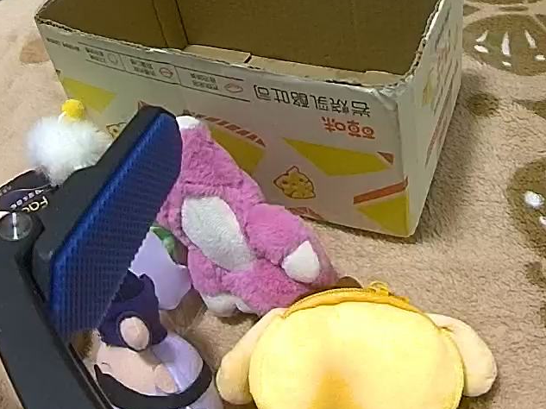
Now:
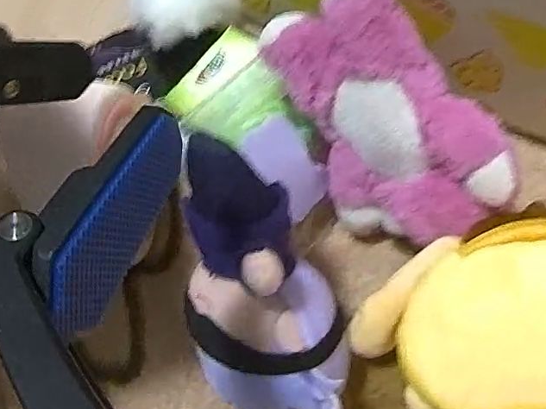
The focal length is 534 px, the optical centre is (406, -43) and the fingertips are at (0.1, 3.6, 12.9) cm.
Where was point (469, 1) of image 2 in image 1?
[270, 132]
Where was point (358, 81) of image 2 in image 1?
[193, 199]
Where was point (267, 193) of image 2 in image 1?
[136, 281]
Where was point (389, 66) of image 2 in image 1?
[212, 186]
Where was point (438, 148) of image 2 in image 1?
[257, 243]
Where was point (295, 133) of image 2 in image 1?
[160, 242]
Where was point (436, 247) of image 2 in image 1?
[268, 315]
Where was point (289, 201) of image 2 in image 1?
[155, 287]
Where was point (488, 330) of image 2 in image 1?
[310, 371]
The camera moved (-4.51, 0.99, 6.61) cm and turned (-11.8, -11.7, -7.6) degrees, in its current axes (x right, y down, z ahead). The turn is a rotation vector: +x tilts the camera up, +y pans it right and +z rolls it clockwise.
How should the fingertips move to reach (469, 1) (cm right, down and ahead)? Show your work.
In image 1: (270, 132)
Lens distortion: too large to triangulate
Depth by eye ≈ 19.7 cm
Right of the camera = (x - centre x) · depth / focal length = (469 - 406) · 19.7 / 534 = 2.3 cm
Down from the camera = (y - centre y) · depth / focal length = (1 - (-43)) · 19.7 / 534 = 1.6 cm
Offset = (right, down, depth) - fingertips = (2.3, 1.6, 19.7) - (0.1, 3.6, 12.9) = (2.2, -2.0, 6.8) cm
Between the fingers? no
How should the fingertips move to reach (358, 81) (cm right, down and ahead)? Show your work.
In image 1: (193, 199)
Lens distortion: too large to triangulate
Depth by eye ≈ 18.5 cm
Right of the camera = (x - centre x) · depth / focal length = (358 - 406) · 18.5 / 534 = -1.7 cm
Down from the camera = (y - centre y) · depth / focal length = (81 - (-43)) · 18.5 / 534 = 4.3 cm
Offset = (right, down, depth) - fingertips = (-1.7, 4.3, 18.5) - (0.1, 3.6, 12.9) = (-1.8, 0.7, 5.6) cm
Between the fingers? no
